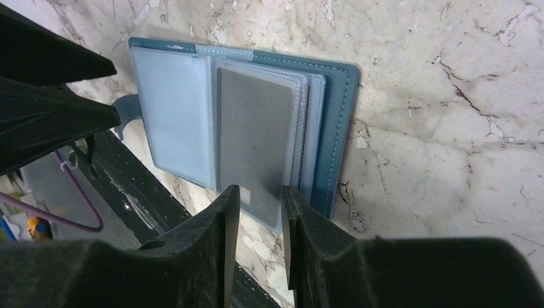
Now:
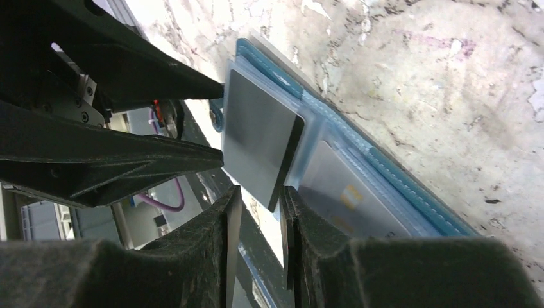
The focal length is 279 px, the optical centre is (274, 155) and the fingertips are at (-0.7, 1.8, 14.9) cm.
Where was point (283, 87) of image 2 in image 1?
[179, 51]
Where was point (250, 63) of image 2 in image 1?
[145, 47]
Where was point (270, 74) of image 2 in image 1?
[165, 48]
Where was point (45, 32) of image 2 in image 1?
out of view
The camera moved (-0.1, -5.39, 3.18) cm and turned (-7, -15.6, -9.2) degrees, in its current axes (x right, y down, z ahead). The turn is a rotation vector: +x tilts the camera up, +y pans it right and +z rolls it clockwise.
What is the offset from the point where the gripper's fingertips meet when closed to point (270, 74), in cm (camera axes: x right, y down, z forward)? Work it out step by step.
In image 1: (165, 48)
Lens distortion: small
Without the rotation = (165, 48) rotated by (7, 15.6, 9.2) degrees = (263, 4)
Parallax in y = 4 - 74 = -70 px
Pixels from centre = 4 - 155 = -151 px
Depth = (focal length * move down - pixels from centre * move ahead) / parallax = (279 * (-5.39) - (-151) * 3.18) / (-70) = (-1503.81 - (-480.18)) / (-70) = -1023.63 / (-70) = 14.6 cm
Right of the camera = (x - centre x) * depth / focal length = (270 - 274) * 14.6 / 279 = -0.2 cm
Down from the camera = (y - centre y) * depth / focal length = (74 - 155) * 14.6 / 279 = -4.2 cm
From the fingertips = (right, down, depth) - fingertips = (-0.2, -4.2, 14.6) - (-0.7, 1.8, 14.9) = (0.5, -6.0, -0.3) cm
Would closing now pinch that exact spot? no
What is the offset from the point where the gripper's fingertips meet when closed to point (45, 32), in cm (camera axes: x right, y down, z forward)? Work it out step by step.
In image 1: out of view, so can't triangulate
Estimated depth: about 13.0 cm
Right of the camera = (x - centre x) * depth / focal length = (45 - 274) * 13.0 / 279 = -10.7 cm
Down from the camera = (y - centre y) * depth / focal length = (32 - 155) * 13.0 / 279 = -5.7 cm
From the fingertips = (right, down, depth) - fingertips = (-10.7, -5.7, 13.0) - (-0.7, 1.8, 14.9) = (-10.0, -7.5, -1.9) cm
Would closing now pinch that exact spot? no
